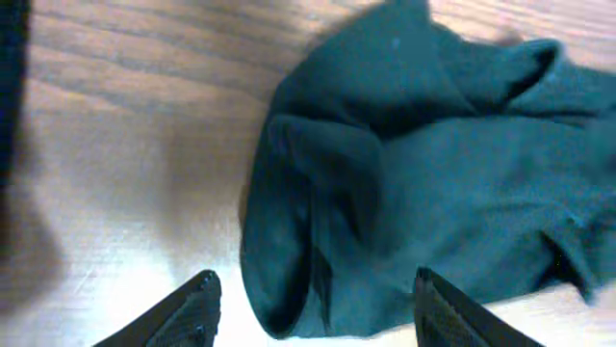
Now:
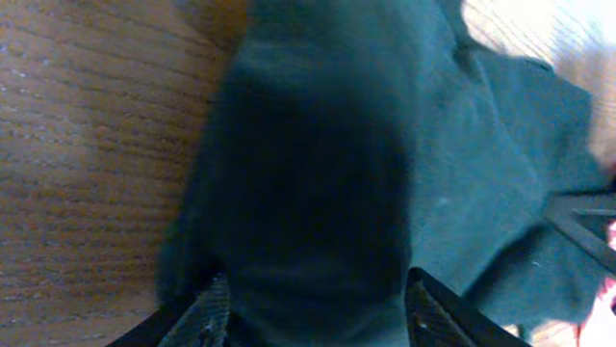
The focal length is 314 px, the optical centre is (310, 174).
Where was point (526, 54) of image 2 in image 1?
out of view
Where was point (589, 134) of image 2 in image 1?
out of view
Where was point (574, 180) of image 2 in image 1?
out of view
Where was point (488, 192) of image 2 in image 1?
out of view
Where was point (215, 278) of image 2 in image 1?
on the gripper
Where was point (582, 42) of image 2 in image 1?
out of view
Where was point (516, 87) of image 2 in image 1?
out of view
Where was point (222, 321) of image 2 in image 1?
on the gripper
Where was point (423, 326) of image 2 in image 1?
on the gripper
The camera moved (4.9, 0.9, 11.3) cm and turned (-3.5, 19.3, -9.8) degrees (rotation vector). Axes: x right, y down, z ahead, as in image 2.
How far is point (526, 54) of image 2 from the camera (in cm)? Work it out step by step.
Match in image 1: out of view, so can't triangulate
Depth by eye ≈ 22.5 cm
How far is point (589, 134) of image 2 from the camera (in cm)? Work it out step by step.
Match in image 1: out of view, so can't triangulate
Depth by eye ≈ 31.5 cm
